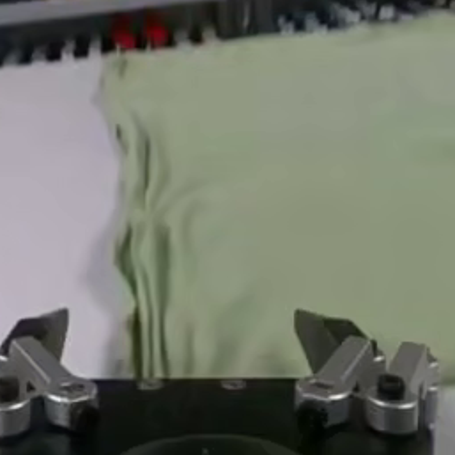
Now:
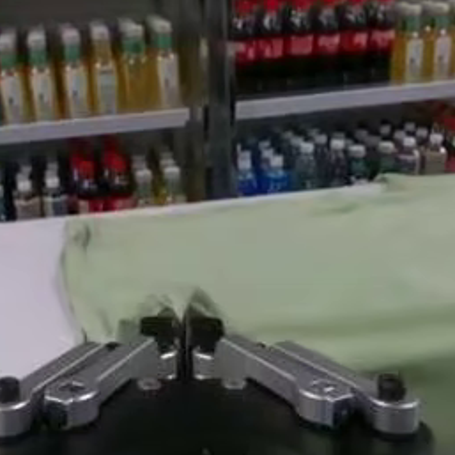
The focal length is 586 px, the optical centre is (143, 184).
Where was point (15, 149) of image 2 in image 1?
[59, 26]
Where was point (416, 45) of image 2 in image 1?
out of view
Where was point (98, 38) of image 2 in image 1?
out of view
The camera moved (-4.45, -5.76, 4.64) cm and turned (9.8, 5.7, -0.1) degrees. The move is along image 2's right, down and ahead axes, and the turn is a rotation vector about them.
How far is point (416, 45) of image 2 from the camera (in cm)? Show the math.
Match in image 1: out of view, so can't triangulate
Estimated depth ≈ 142.5 cm
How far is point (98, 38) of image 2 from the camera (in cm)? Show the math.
Match in image 1: out of view, so can't triangulate
Estimated depth ≈ 133.1 cm
